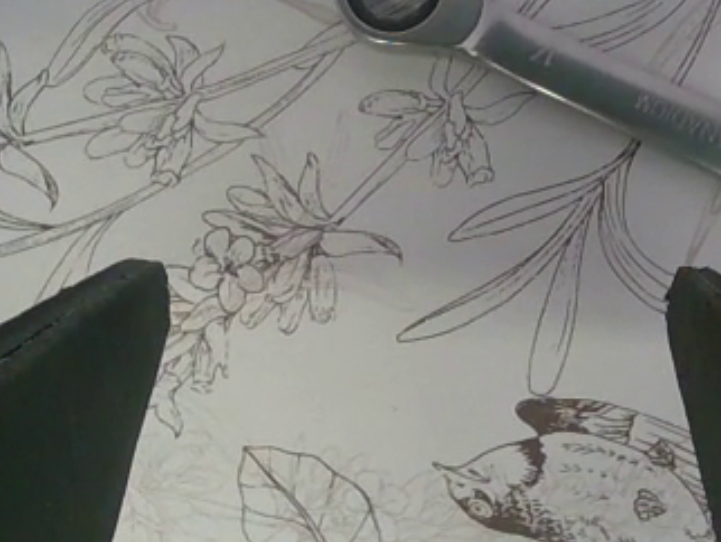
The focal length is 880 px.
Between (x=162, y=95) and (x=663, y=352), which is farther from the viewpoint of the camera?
(x=162, y=95)

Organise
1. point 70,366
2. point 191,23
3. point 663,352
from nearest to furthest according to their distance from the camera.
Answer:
1. point 70,366
2. point 663,352
3. point 191,23

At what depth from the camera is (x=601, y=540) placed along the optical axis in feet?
0.733

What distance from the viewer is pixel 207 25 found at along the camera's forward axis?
24.5 cm

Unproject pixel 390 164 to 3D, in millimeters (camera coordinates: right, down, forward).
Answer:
(8, -29, 235)

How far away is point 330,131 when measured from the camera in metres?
0.238

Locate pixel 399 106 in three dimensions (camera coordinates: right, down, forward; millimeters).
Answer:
(11, -45, 235)

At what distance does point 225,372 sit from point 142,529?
4.6 cm

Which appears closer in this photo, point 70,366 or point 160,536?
point 70,366

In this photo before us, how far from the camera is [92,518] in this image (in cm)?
12.5

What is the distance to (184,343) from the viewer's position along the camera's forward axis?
24.2cm

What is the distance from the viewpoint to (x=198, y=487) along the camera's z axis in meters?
0.240

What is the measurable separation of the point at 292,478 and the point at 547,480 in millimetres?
66

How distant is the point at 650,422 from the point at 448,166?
3.28 inches

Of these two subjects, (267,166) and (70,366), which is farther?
(267,166)

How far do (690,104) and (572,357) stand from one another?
0.072 m

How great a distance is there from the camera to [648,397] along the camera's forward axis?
22.3 centimetres

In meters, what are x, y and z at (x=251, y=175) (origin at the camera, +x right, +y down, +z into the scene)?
(-0.029, -0.026, 0.241)

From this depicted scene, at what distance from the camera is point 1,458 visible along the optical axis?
98 millimetres

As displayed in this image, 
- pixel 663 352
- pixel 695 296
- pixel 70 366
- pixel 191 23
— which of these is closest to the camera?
pixel 70 366

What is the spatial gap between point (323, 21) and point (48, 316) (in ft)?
0.481

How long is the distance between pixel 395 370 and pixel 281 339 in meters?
0.031

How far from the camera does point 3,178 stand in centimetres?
25.2
